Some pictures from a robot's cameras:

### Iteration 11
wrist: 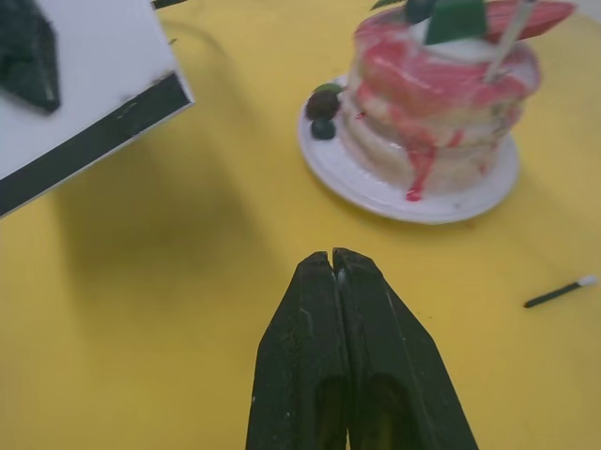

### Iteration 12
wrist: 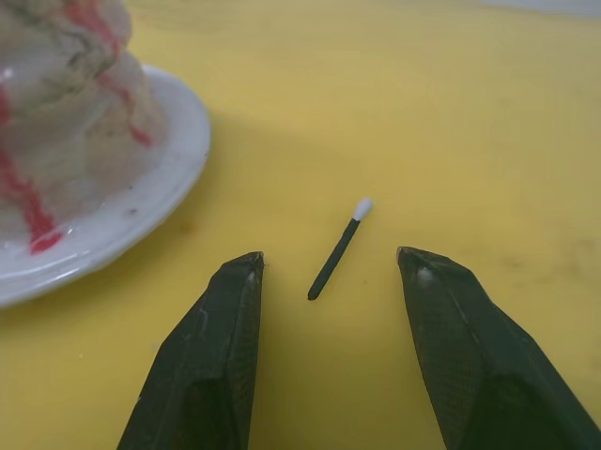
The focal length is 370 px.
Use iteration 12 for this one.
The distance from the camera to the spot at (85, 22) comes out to 8.5 cm.
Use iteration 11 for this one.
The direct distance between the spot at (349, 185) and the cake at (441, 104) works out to 5.8 cm.
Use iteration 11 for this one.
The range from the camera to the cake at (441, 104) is 15.0 cm.
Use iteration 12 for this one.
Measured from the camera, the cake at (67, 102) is 8.8 cm away.
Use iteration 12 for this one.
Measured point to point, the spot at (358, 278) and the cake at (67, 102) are 8.9 cm apart.
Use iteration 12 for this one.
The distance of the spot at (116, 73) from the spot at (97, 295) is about 6.2 cm.
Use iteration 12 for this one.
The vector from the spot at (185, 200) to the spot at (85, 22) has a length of 6.2 cm.
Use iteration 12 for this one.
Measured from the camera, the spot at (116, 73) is 9.7 cm away.
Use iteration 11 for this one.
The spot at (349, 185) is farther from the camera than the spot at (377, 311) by 11.9 cm.
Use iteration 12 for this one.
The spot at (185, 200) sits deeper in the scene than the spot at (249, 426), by 5.7 cm.
